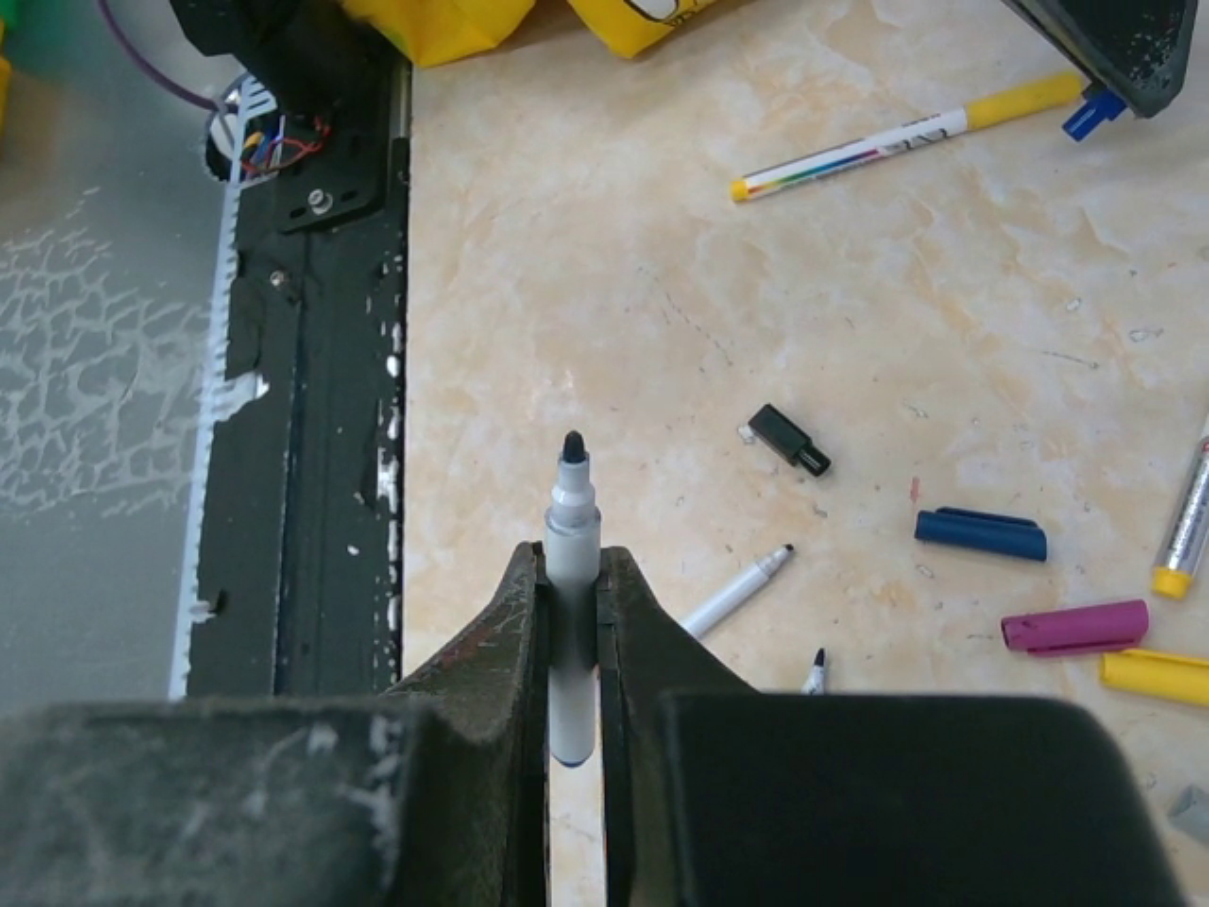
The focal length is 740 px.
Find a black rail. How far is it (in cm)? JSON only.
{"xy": [310, 378], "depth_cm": 39.0}
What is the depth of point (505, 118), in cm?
40.3
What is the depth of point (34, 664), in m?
0.394
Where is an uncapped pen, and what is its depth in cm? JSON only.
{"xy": [573, 488], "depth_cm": 11.4}
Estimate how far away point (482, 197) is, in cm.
39.1
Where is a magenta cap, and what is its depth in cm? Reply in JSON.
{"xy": [1073, 624], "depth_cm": 23.7}
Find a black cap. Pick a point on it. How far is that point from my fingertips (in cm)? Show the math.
Where the fingertips would meet: pixel (585, 560), depth ≈ 14.9 cm
Black cap: pixel (788, 439), depth ≈ 28.5 cm
Ahead = object depth − fingertip depth = 28.5 − 14.9 = 13.6 cm
Right of the fingertips ≈ 7.5 cm
Down from the fingertips ≈ -2.8 cm
Distance = √(ahead² + right² + down²) = √(13.6² + 7.5² + (-2.8)²) = 15.8 cm
